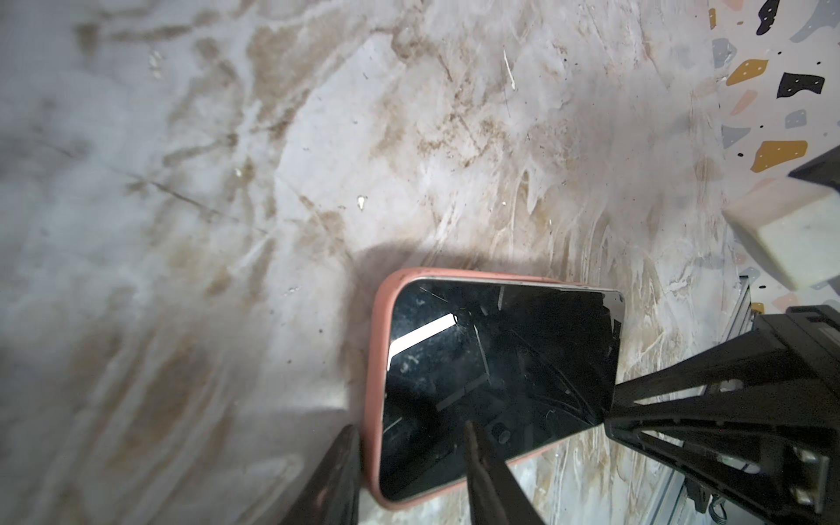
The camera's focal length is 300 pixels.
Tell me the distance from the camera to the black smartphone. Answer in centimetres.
12.8 cm
